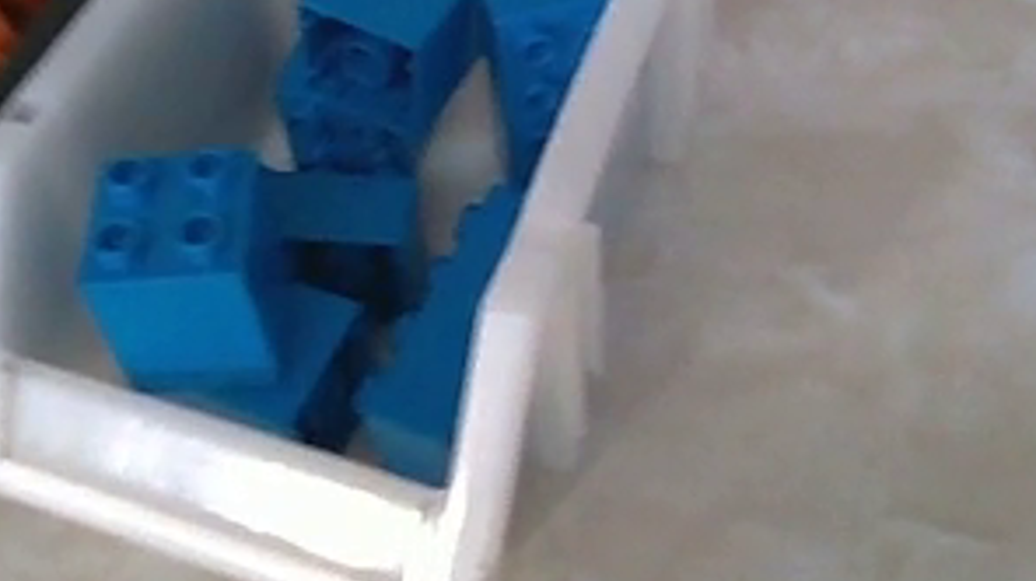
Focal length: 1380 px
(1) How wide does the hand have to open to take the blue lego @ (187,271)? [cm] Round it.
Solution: About 4 centimeters
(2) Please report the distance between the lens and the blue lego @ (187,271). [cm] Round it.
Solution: About 26 centimeters
